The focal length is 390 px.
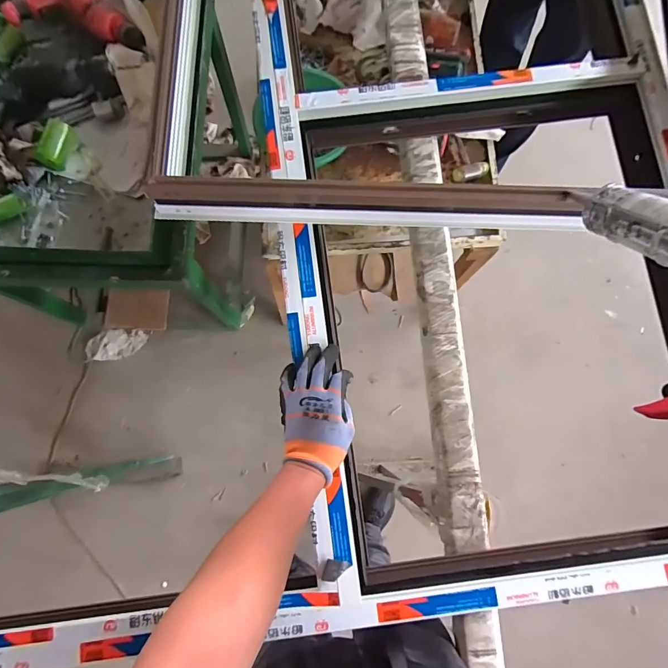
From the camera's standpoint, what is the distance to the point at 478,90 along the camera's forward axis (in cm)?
65.9

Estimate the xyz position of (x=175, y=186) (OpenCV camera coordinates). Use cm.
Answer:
(-21.9, -19.9, 54.0)

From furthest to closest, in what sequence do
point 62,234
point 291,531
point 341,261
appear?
point 341,261
point 62,234
point 291,531

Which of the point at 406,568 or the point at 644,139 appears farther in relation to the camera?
the point at 644,139

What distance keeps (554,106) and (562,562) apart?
73.4 centimetres

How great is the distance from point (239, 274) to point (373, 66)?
0.736 m

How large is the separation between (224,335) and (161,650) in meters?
1.272

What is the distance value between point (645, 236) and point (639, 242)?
0.012m

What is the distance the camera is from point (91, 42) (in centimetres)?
88.8

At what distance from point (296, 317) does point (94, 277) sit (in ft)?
1.653

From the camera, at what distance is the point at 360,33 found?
103.3cm

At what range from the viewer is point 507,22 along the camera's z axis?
4.341ft

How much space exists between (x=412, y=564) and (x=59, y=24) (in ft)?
4.631

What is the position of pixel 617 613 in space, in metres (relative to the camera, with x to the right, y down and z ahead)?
(0.845, 0.843, 1.112)

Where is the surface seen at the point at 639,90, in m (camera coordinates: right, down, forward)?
(0.496, -0.392, 0.679)

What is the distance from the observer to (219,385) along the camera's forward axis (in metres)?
1.466

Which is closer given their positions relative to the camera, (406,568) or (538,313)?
(406,568)

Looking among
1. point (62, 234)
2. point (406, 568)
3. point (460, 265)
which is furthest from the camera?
point (460, 265)

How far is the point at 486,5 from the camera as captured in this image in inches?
51.43

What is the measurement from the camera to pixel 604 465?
1.313 metres

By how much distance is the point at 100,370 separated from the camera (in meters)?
1.430

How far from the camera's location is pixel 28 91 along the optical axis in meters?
0.840

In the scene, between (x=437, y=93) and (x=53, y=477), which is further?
(x=53, y=477)
